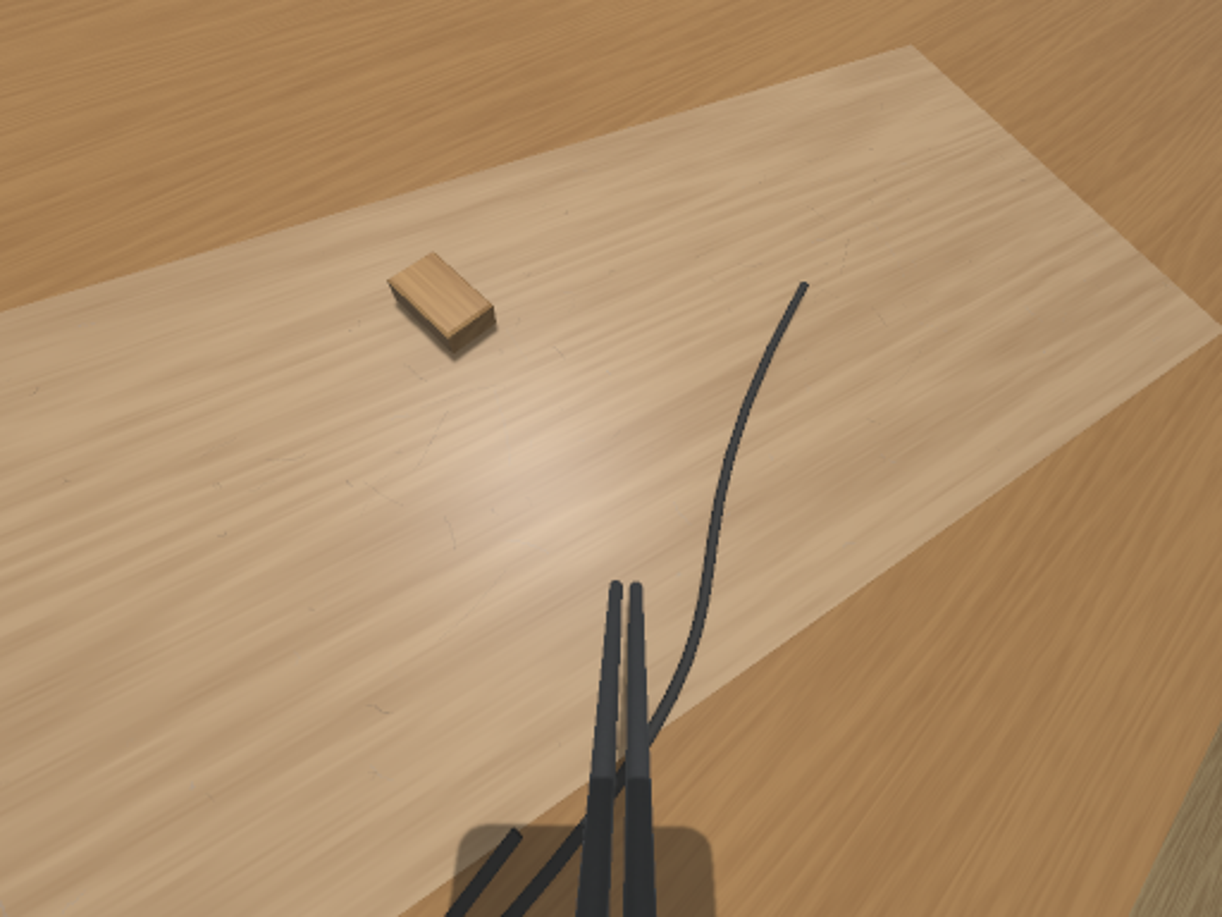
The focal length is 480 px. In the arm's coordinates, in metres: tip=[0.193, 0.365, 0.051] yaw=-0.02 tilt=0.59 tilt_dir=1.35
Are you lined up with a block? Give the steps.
Block: at (442, 302)
Where the gripper would land: (622, 608)
Offset right in the image ≈ -0.063 m
Offset up in the image ≈ 0.091 m
Image right, in the arm's axes = (cos(yaw), sin(yaw)) = (cos(-0.02), sin(-0.02)) = (1.000, -0.020)
Image up, in the arm's axes = (-sin(yaw), cos(yaw)) = (0.020, 1.000)
Move = offset right × image right + offset up × image up = -0.063 × (1.000, -0.020) + 0.091 × (0.020, 1.000) = (-0.061, 0.092) m
New position = tip + move = (0.193, 0.365) + (-0.061, 0.092) = (0.132, 0.457) m
Distance to move = √((-0.061)² + 0.092²) = 0.110 m
Lined up (within 0.02 m)? 0.110 ≥ 0.02, so no
